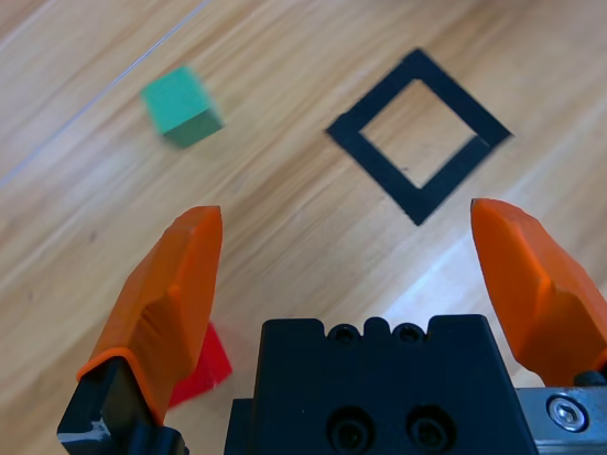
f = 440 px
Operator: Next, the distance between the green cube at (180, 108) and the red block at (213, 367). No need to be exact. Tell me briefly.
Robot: About 0.18 m apart.
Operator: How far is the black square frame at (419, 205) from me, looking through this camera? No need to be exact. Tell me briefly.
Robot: Approximately 0.32 m.
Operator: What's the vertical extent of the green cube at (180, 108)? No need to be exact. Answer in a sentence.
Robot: It's 0.04 m tall.
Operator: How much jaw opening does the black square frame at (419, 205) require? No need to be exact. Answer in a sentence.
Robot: I'd put it at 0.10 m.
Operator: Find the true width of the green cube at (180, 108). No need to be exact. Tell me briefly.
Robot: About 0.04 m, judging by the image.
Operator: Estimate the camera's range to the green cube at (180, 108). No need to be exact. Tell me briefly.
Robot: Maybe 0.31 m.
